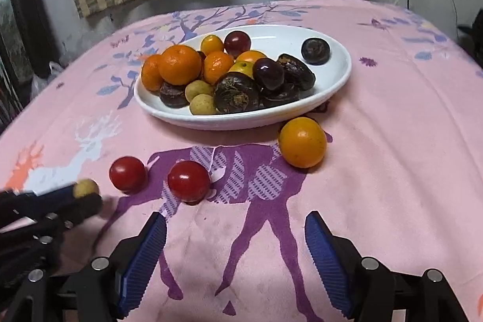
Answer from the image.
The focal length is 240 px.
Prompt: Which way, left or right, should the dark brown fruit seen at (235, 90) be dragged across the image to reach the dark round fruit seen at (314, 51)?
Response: right

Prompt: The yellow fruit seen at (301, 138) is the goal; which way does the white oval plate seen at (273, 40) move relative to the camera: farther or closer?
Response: closer

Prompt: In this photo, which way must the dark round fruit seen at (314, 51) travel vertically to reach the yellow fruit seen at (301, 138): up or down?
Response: down

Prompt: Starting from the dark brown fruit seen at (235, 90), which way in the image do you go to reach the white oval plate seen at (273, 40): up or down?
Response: up

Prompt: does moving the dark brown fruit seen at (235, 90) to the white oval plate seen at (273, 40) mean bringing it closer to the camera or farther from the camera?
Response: farther

